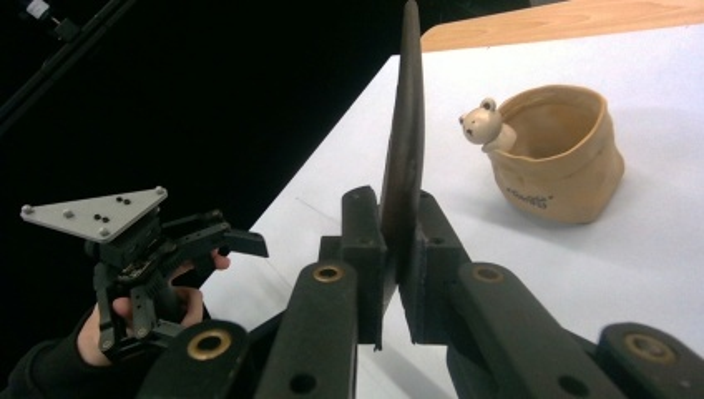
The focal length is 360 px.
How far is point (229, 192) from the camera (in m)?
1.17
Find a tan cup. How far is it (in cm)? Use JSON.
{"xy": [558, 173], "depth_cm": 22.4}
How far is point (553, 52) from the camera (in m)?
0.39
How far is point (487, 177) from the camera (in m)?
0.34
